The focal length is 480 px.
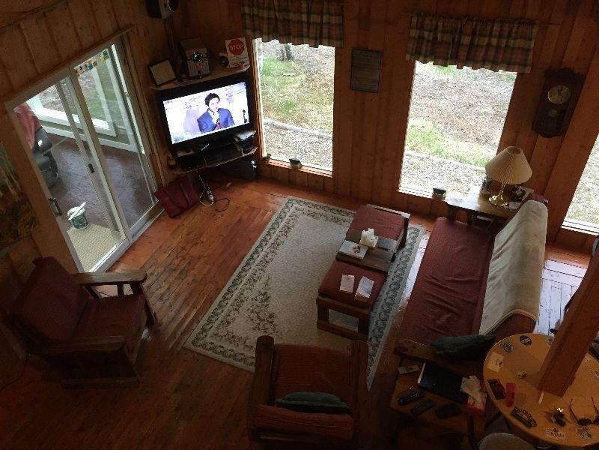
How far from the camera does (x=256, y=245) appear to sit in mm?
5074

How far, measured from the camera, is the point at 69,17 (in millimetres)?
3812

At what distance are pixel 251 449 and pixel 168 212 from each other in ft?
9.71

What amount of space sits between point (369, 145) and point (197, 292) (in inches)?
94.4

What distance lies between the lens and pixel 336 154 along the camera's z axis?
18.0 ft

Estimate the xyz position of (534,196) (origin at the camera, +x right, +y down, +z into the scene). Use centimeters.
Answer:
(218, -26, 443)

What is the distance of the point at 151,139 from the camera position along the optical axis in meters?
5.18

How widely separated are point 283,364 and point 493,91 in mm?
3153

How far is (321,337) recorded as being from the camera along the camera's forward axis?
13.6 ft

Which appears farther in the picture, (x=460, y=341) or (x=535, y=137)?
(x=535, y=137)

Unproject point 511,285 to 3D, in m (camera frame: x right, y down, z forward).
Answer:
(1.50, 0.43, 3.39)

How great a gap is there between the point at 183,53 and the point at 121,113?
0.87m

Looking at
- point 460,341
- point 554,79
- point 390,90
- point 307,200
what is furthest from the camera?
point 307,200

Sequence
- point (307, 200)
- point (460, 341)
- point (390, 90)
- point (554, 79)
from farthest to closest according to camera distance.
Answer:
point (307, 200), point (390, 90), point (554, 79), point (460, 341)

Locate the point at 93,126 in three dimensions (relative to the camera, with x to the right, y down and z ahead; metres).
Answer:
(-1.86, -0.89, 4.34)

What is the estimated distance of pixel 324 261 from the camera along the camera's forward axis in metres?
4.87

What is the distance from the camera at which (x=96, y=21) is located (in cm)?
411

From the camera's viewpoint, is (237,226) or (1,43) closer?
(1,43)

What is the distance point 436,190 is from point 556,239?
133 cm

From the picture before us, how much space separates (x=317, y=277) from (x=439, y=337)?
1.47 metres

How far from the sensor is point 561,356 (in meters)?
2.51

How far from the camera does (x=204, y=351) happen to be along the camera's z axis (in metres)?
4.06

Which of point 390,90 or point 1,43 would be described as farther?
point 390,90
